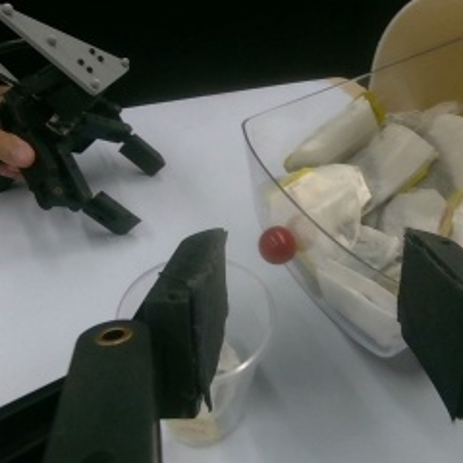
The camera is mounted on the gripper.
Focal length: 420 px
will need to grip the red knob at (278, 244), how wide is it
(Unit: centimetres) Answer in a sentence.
To grasp the red knob at (278, 244), the gripper must open about 1.7 centimetres.
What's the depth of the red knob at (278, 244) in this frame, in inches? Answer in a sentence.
From where the picture was taken, the red knob at (278, 244) is about 7.3 inches away.
